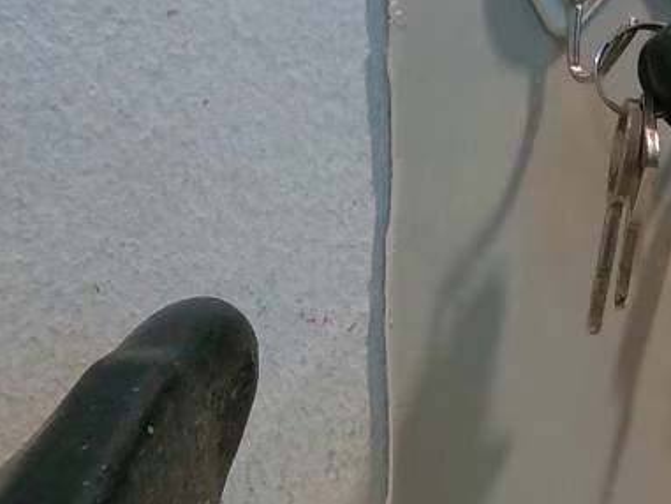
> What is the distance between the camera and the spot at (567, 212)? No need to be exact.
19 centimeters
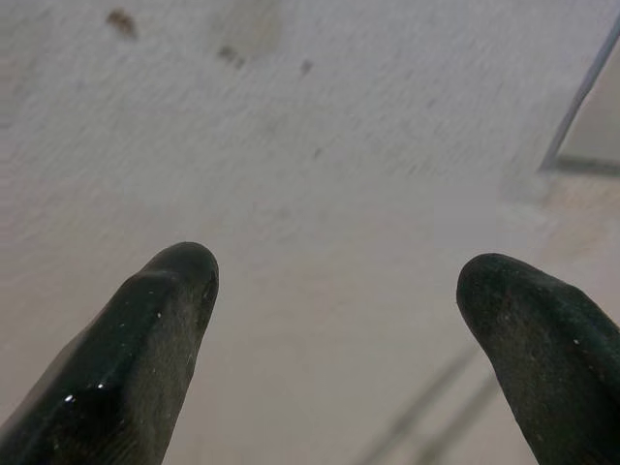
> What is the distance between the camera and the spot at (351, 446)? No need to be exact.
28 centimeters
